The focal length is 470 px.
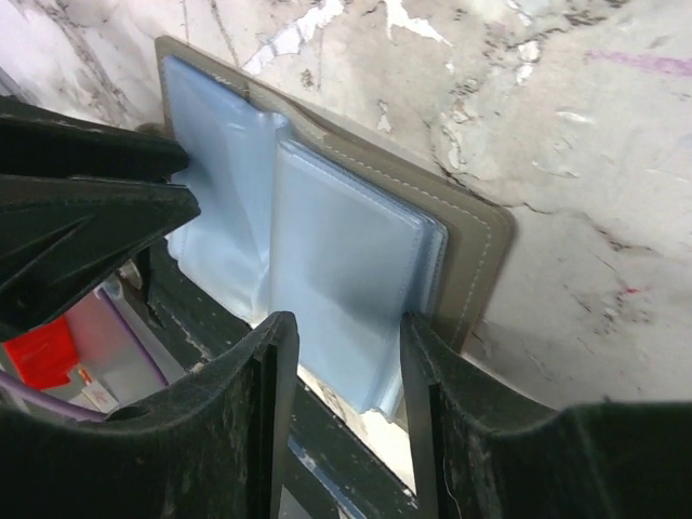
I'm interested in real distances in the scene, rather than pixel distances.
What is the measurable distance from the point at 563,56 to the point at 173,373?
0.381 metres

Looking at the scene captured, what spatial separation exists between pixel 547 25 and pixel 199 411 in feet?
0.310

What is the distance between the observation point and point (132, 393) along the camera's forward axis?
22.55 inches

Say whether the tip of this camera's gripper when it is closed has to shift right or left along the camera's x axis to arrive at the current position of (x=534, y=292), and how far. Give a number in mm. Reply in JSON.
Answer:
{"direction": "right", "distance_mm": 48}

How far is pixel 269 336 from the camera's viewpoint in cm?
11.9

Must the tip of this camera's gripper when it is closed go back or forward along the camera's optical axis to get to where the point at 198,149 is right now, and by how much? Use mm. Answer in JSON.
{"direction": "forward", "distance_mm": 44}

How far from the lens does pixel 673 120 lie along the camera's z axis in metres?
0.082

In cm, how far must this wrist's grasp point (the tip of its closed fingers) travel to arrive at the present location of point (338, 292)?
1.5

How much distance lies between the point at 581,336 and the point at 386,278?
2.23 inches

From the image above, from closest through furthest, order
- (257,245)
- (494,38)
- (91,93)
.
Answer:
(494,38), (257,245), (91,93)

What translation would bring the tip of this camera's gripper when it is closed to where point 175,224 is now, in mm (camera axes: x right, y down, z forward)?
(-67, -33, 37)

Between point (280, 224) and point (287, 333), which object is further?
point (280, 224)

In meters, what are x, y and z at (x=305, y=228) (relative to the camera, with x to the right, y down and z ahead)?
(-0.014, -0.010, 0.160)

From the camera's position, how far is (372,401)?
17.6 centimetres

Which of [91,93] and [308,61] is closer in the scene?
[308,61]

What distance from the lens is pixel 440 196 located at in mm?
126

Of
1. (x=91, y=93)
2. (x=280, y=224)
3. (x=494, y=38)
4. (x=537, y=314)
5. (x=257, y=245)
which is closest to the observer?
(x=494, y=38)

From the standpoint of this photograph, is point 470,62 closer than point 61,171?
Yes

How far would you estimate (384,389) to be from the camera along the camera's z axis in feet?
0.561

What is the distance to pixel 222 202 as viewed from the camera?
0.197 metres

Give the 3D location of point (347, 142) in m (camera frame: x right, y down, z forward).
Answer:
(0.001, -0.035, 0.141)

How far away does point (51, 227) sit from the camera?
0.534 feet

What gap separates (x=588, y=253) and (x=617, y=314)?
0.016m

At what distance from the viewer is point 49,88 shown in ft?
1.020

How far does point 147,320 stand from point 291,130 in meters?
0.279

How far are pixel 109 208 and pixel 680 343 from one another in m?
0.173

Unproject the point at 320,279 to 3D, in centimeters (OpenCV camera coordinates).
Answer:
(-0.9, 0.7, 16.5)
